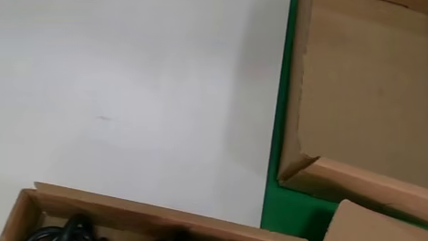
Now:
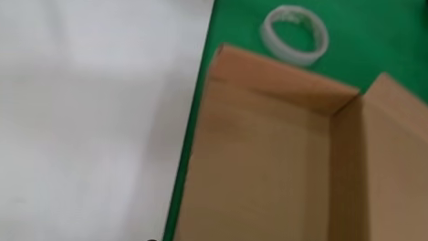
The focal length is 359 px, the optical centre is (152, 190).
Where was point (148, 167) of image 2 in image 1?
[245, 83]
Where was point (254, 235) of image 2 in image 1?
[375, 158]
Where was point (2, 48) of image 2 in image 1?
out of view
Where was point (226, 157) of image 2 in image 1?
[335, 71]
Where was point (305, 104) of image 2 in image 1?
[425, 8]
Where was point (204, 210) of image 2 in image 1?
[315, 130]
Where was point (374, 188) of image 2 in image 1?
out of view
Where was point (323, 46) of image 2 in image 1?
out of view
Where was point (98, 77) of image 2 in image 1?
out of view
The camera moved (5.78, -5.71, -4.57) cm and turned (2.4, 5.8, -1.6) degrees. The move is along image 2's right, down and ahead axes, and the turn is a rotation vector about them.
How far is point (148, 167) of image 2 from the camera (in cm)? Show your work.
Match in image 1: (245, 83)
Lens distortion: small
Without the rotation = (245, 83) rotated by (-2.4, -5.8, 1.6) degrees = (209, 103)
Parallax in y = 103 − 167 = -64 px
Pixels from centre = 103 − 190 = -87 px
Depth = (focal length × move down − pixels from centre × move ahead) ÷ parallax = (359 × (-5.71) − (-87) × (-4.57)) ÷ (-64) = (-2049.89 − 397.59) ÷ (-64) = -2447.48 ÷ (-64) = 38.2 cm
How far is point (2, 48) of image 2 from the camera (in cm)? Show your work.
Match in image 1: out of view, so can't triangulate
Estimated depth ≈ 39.5 cm
